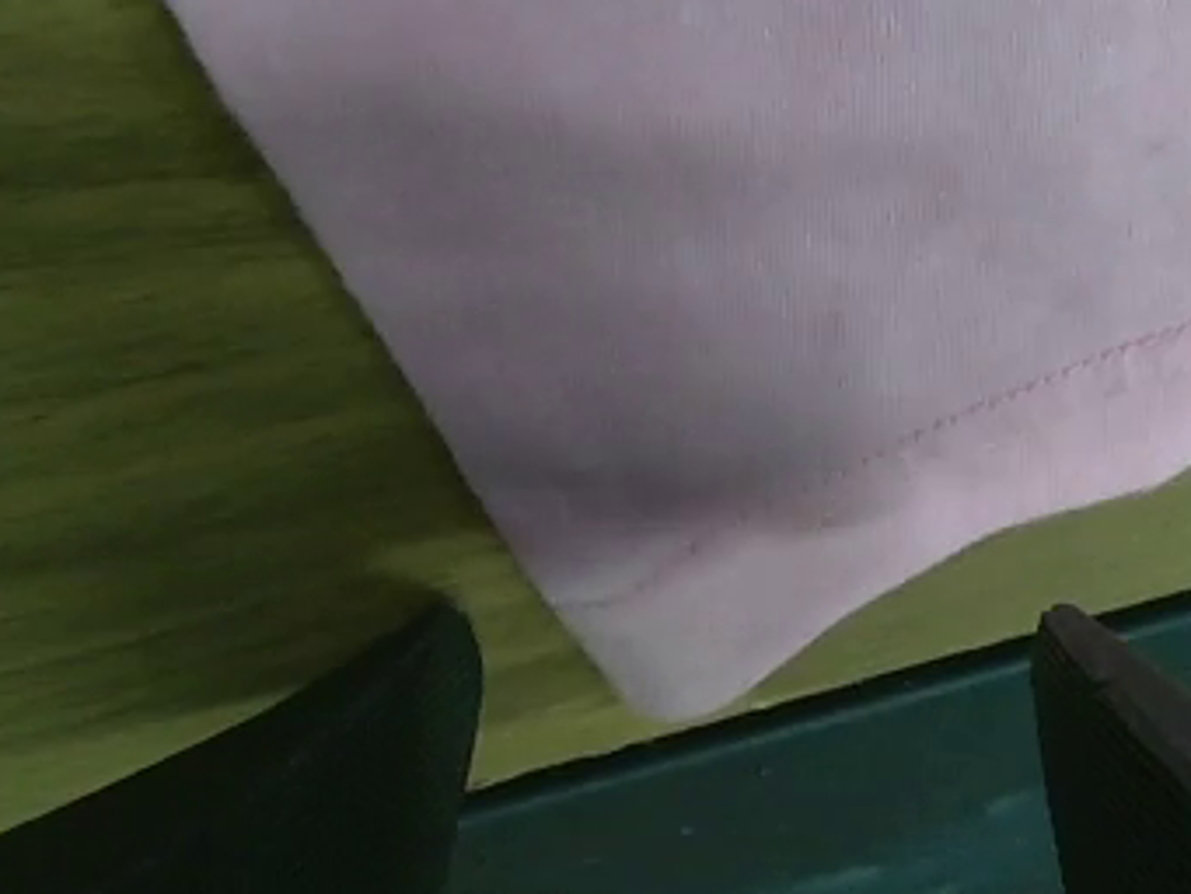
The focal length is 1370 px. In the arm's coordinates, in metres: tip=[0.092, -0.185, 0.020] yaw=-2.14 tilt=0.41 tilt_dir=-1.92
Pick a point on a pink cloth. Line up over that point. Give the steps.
Pink cloth: at (857, 68)
Spot straight below the gripper: (706, 557)
Offset right in the picture: about 0.017 m
Offset up in the picture: about 0.058 m
Picture right, in the arm's axes = (cos(yaw), sin(yaw)) = (cos(-2.14), sin(-2.14)) = (-0.539, -0.842)
Picture up, in the arm's axes = (-sin(yaw), cos(yaw)) = (0.842, -0.539)
Move = offset right * picture right + offset up * picture up = 0.017 * (-0.539, -0.842) + 0.058 * (0.842, -0.539) = (0.040, -0.046) m
Goal = tip + move = (0.092, -0.185) + (0.040, -0.046) = (0.132, -0.231) m
Length of the move = sqrt(0.040^2 + (-0.046)^2) = 0.061 m
Lined up already (within 0.02 m)? 0.061 >= 0.02, so no
